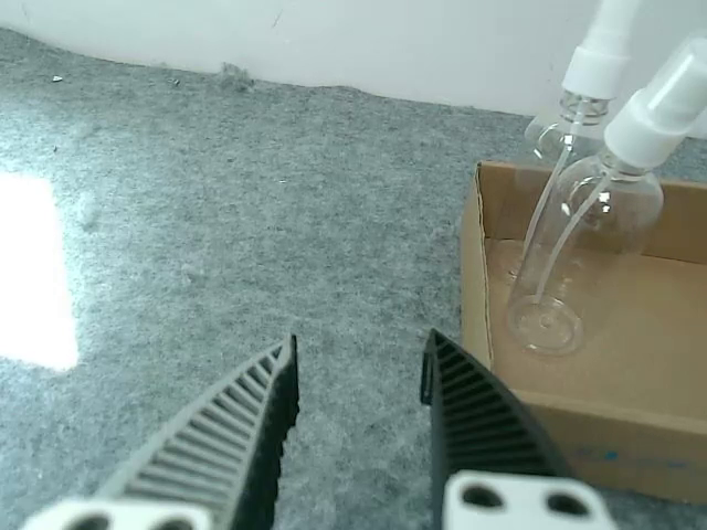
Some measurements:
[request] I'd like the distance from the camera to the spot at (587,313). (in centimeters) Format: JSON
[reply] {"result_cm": 26.9}
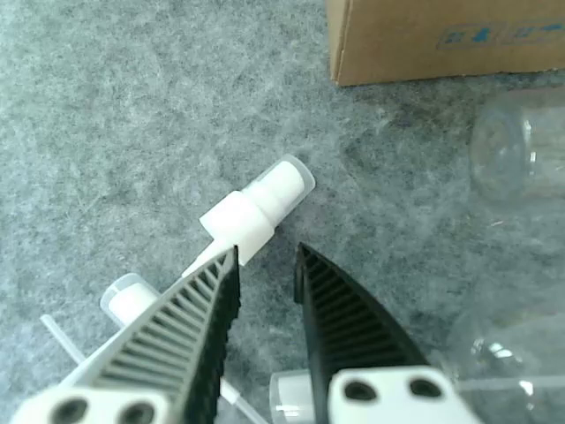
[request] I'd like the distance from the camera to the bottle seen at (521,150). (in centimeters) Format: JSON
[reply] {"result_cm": 14.2}
